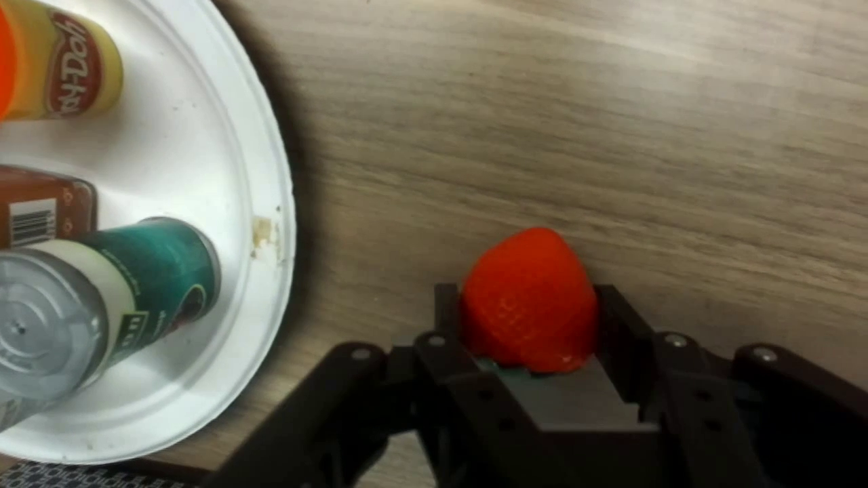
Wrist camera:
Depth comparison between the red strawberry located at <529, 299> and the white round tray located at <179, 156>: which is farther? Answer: white round tray
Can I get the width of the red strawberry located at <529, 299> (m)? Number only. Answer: 0.041
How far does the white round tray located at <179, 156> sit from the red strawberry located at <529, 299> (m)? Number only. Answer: 0.144
